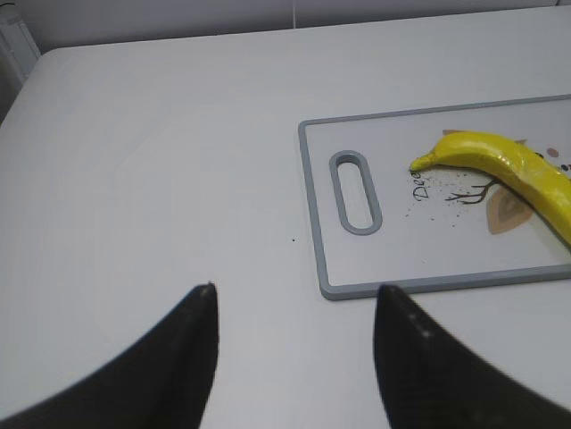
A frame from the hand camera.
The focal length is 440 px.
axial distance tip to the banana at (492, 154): 0.309 m
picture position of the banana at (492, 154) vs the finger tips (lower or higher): Higher
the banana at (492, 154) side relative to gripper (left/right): Right
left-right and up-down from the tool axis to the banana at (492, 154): Right: 0.191 m; down: 0.032 m
